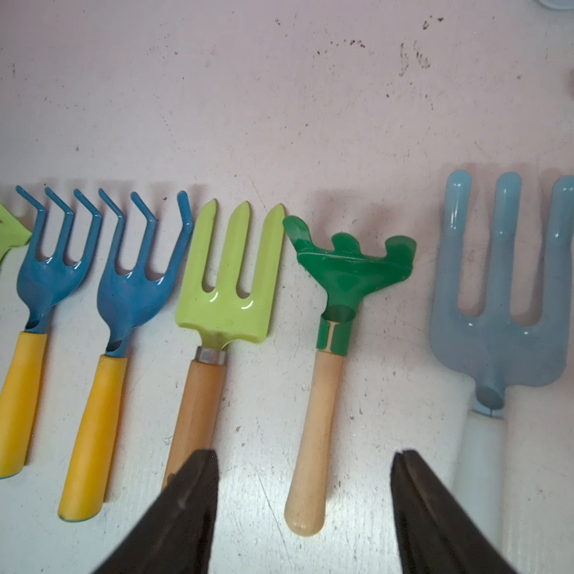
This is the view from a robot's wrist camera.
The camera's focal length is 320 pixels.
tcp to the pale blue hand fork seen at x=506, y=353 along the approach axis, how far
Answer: 72 mm
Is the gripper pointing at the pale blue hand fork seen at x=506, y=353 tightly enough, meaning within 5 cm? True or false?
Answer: false
